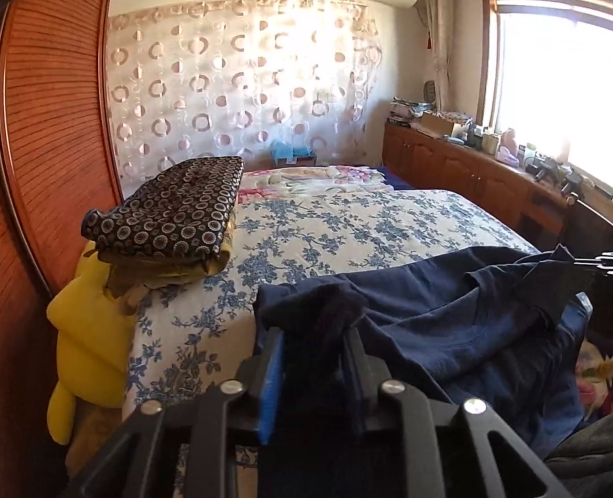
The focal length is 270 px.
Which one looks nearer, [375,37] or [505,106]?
[505,106]

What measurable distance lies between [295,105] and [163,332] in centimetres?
210.7

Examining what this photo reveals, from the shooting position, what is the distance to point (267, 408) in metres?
0.069

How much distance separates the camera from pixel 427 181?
6.204 feet

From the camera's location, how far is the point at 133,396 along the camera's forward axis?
17.5 cm

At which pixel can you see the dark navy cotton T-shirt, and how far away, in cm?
(441, 308), 23.4 cm

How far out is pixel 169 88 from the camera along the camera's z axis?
1.564 meters

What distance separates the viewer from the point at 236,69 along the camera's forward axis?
165.4 centimetres

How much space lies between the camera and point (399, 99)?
202.0cm

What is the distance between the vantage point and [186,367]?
8.38 inches

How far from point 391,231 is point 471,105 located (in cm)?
205.7

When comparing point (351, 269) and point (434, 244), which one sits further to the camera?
point (434, 244)

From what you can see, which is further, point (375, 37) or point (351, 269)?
point (375, 37)

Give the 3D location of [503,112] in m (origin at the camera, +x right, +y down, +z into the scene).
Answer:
(1.499, -1.087, 1.475)

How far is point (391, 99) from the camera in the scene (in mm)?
2101

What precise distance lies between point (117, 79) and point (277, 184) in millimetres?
1603

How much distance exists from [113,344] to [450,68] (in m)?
2.672

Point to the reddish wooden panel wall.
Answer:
[31,171]

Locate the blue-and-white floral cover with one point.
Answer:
(353, 224)

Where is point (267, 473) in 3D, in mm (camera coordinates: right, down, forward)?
(-26, 138, 123)

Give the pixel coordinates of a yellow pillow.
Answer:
(84, 326)
